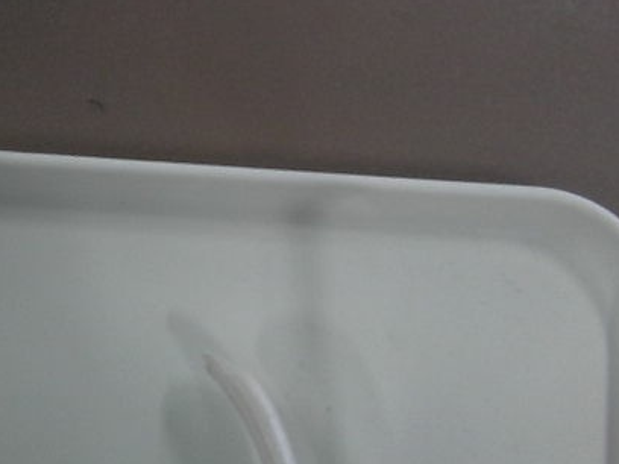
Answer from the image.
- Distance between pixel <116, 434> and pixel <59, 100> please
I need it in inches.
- 3.4 in.
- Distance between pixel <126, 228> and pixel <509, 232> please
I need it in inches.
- 4.0 in.
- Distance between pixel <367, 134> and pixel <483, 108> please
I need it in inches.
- 1.3 in.
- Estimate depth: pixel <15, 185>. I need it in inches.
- 6.8 in.
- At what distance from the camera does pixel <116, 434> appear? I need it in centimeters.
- 17.2 cm.
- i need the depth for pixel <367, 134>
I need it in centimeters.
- 19.0 cm.
